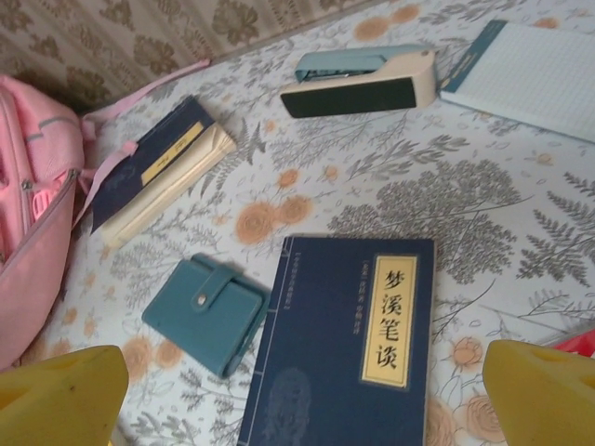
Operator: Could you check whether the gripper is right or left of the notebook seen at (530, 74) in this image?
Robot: left
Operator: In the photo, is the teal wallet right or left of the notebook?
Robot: left
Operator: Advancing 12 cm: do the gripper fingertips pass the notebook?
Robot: no
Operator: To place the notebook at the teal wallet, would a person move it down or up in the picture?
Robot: down
